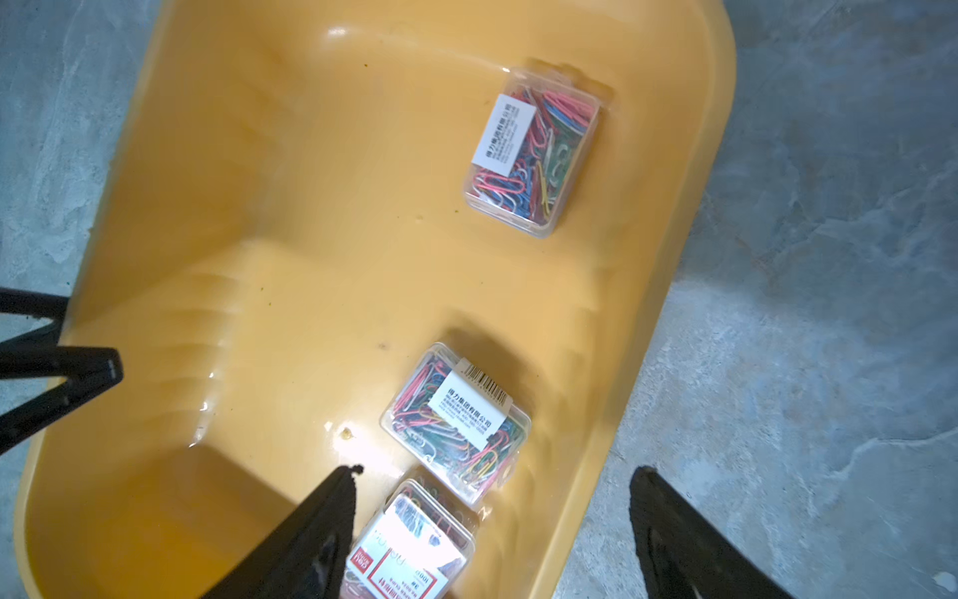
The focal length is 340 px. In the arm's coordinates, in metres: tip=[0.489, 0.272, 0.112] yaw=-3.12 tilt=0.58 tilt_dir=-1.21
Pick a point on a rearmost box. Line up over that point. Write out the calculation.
Rearmost box: at (414, 538)
Spot straight below the gripper: (525, 410)
Error right in the image ≈ -0.060 m
Error up in the image ≈ -0.067 m
Image right, in the arm's axes = (cos(yaw), sin(yaw)) = (cos(-3.12), sin(-3.12)) = (-1.000, -0.022)
Image up, in the arm's axes = (-sin(yaw), cos(yaw)) = (0.022, -1.000)
Move = error right · image right + error up · image up = -0.060 · (-1.000, -0.022) + (-0.067) · (0.022, -1.000) = (0.059, 0.068) m
Target = tip + move = (0.489, 0.272) + (0.059, 0.068) = (0.548, 0.340) m
Length of the move = √(0.059² + 0.068²) = 0.090 m
Already lined up (within 0.02 m)? 0.090 ≥ 0.02, so no
